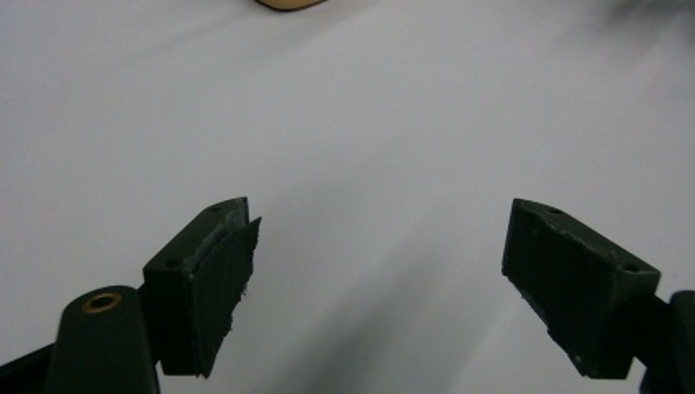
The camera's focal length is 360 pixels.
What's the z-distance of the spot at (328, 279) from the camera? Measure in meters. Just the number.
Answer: 0.153
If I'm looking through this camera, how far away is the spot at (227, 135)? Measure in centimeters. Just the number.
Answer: 19.1
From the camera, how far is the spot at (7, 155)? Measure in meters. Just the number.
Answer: 0.173
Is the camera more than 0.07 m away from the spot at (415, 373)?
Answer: Yes
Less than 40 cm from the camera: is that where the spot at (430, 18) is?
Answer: Yes
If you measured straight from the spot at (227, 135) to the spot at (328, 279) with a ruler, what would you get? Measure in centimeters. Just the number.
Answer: 9.7
